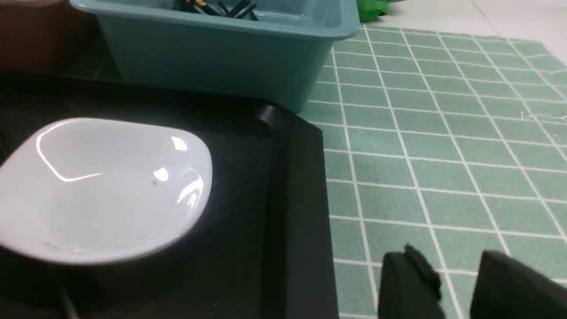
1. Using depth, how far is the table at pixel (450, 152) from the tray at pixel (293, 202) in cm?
~18.4 centimeters
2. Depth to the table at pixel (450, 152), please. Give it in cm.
~41.5 centimeters
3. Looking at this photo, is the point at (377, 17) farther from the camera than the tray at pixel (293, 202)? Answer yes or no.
yes
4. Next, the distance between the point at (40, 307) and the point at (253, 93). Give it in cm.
~25.2 centimeters
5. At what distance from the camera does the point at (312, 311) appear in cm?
~24.0 centimeters
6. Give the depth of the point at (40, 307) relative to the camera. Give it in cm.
~25.2 centimeters
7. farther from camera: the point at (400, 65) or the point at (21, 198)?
the point at (400, 65)
